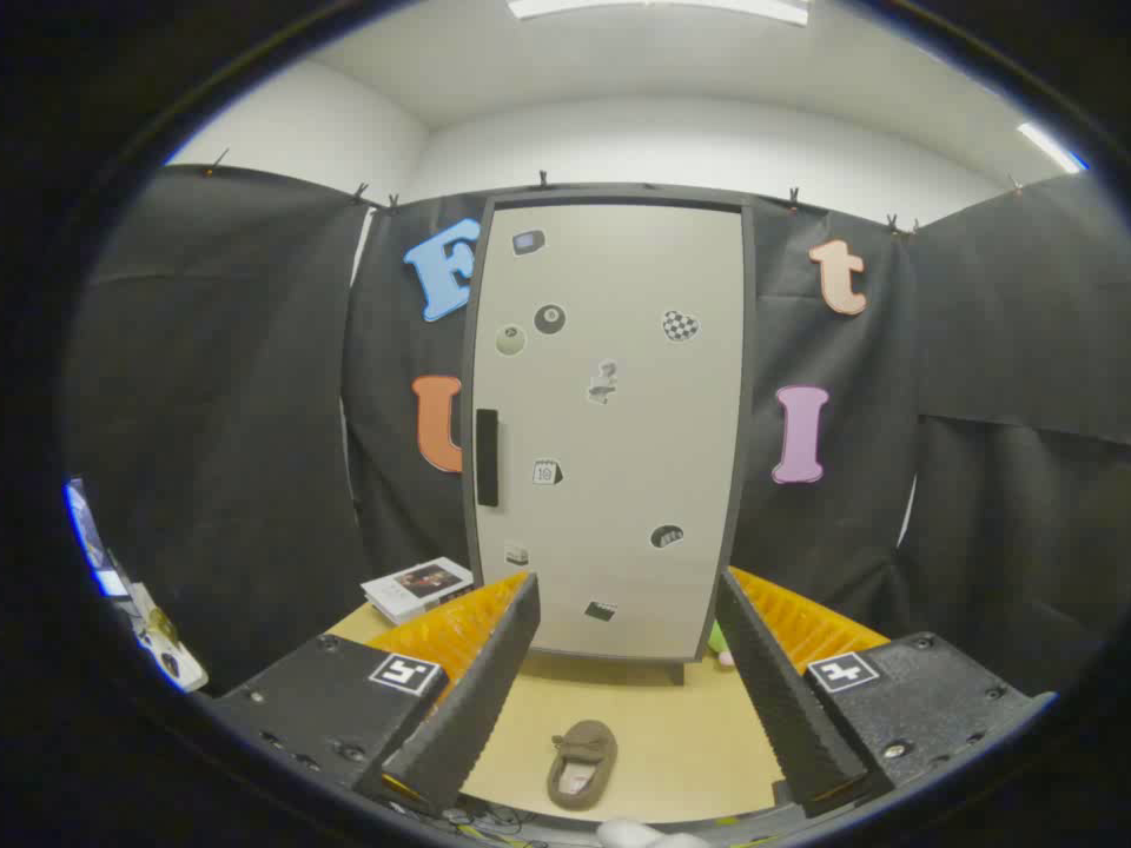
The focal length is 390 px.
the depth at the shoe cabinet located at <608, 424> (centimetres)? Leave out the unit.
49.9

Not the length, the width: how wide is the shoe cabinet located at <608, 424> (centimetres)? Leave out the unit.
36.3

distance camera the dark vertical handle located at <487, 457>
[centimetres] Leave out the unit.
51.3

